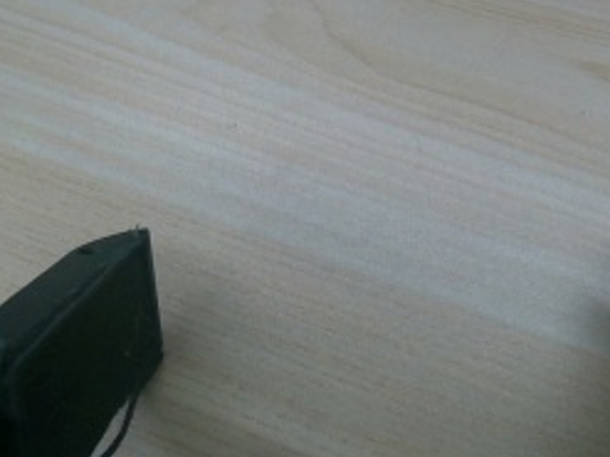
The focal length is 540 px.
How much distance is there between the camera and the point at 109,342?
0.240 feet

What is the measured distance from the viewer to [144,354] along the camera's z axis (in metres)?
0.09

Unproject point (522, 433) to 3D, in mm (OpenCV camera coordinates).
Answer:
(38, 36, 90)

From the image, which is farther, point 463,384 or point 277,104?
point 277,104

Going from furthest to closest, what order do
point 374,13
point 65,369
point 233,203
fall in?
point 374,13 > point 233,203 > point 65,369

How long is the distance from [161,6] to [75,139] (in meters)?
0.04

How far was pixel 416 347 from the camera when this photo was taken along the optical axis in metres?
0.10

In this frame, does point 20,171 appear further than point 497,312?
Yes

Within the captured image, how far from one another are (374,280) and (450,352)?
2.0cm

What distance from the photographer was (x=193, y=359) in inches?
3.98

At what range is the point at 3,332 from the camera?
0.06 m

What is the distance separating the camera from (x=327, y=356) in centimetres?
9.9

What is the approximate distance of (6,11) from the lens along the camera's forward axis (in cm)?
14.6

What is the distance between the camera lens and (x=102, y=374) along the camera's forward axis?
72mm

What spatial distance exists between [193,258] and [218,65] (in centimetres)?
5.1

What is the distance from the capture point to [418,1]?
0.14 metres

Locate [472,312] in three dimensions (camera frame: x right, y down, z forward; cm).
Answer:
(3.2, 1.6, 10.1)

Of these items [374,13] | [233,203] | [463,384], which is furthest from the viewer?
[374,13]

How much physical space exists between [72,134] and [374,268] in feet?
0.25

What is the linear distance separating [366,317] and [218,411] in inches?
1.23

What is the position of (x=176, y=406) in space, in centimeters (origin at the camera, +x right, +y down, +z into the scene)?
(-2.2, 3.1, 9.8)
